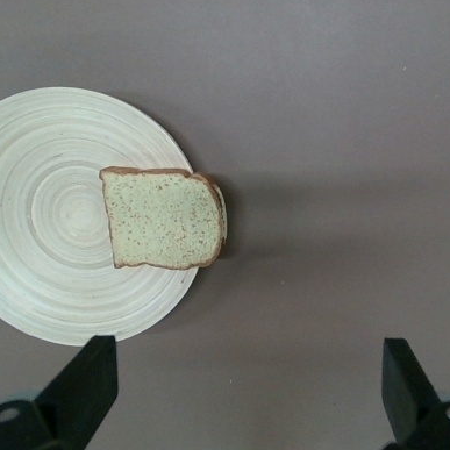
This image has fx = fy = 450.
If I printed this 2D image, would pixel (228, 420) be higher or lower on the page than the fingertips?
Lower.

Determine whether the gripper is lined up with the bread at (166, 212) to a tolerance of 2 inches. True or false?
False.

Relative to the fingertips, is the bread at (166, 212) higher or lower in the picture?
Higher.

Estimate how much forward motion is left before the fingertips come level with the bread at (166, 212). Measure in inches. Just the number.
12.5

